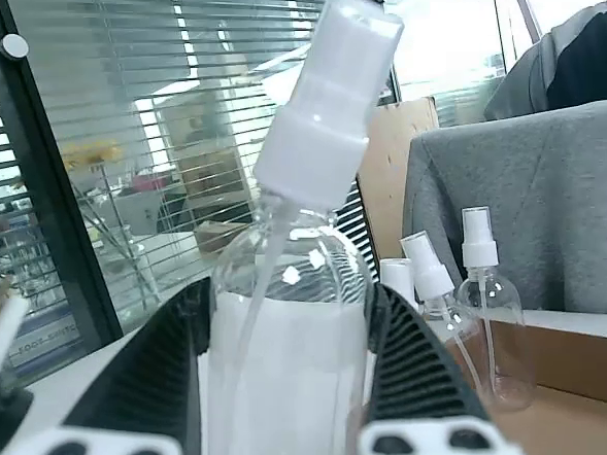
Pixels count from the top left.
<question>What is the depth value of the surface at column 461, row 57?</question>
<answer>198.5 cm</answer>
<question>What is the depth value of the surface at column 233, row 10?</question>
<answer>115.9 cm</answer>
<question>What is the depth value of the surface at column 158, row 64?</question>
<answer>101.6 cm</answer>
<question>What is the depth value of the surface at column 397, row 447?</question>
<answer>7.7 cm</answer>
